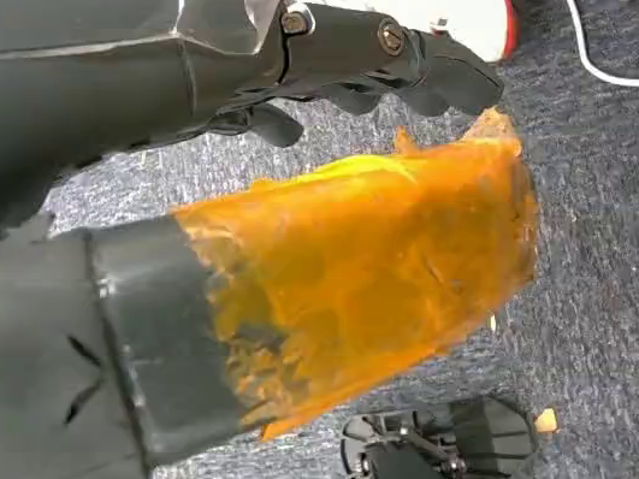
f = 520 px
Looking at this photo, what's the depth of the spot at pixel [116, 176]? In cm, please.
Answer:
Around 89.5 cm.
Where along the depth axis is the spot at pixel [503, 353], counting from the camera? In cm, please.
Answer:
Around 56.7 cm.
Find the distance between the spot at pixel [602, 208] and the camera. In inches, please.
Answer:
Around 20.9 in.
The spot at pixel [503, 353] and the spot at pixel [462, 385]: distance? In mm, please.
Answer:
Around 61 mm.
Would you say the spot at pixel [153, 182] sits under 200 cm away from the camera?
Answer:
Yes.
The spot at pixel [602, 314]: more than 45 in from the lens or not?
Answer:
No.
